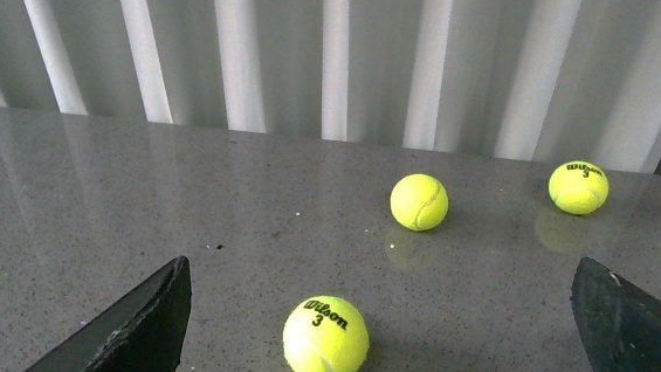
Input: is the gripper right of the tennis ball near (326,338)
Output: yes
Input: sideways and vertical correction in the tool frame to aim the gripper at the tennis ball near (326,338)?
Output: 1.5cm left and 20.6cm down
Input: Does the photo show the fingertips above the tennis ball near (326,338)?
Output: yes
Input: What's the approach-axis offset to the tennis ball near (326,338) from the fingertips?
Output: 16.3cm
